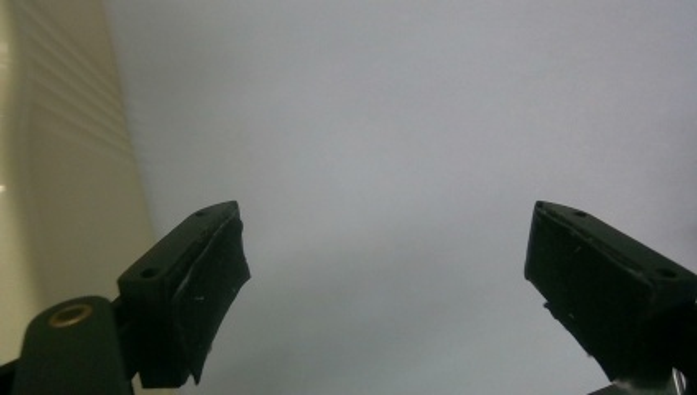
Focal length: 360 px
Depth estimate for the surface at (x=518, y=28), please. [m] Answer: 0.299 m
The surface at (x=482, y=191) — depth (m)? Answer: 0.288 m
i need the depth for the surface at (x=354, y=323)
[m] Answer: 0.260 m
Could you tell me how far apart the surface at (x=214, y=277) and the surface at (x=441, y=58) really are (m)? Answer: 0.261 m
Please identify which of the surface at (x=214, y=277) and the surface at (x=441, y=58) is nearest the camera. Answer: The surface at (x=214, y=277)
Estimate, in the real 3D scene, the distance from the surface at (x=523, y=227) to the surface at (x=354, y=323). [m] Answer: 0.161 m
